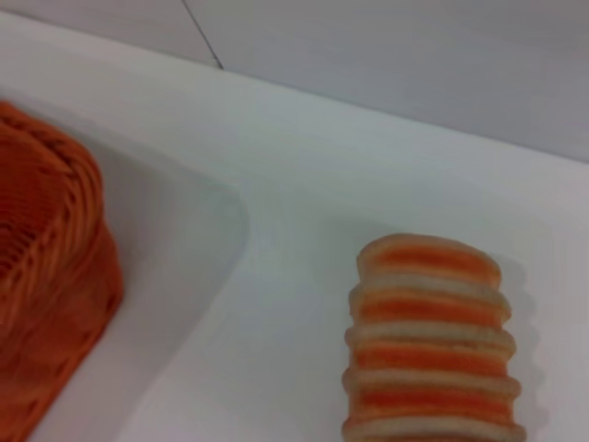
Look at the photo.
Give me the range from the camera to the bread seen at (431, 350). Answer in mm. Just the number.
241
Please identify which of the basket seen at (50, 275) and the surface at (157, 415) is nearest the camera.
basket seen at (50, 275)
How far would I have to move to get from the surface at (52, 372) to the bread seen at (431, 350) in a straight line? Answer in mm. Just the number.
201
Check: the surface at (324, 401) nearer than 480 mm to camera? Yes or no?
Yes.
Camera distance of the surface at (52, 372)? Answer in mm. Just the number.
303
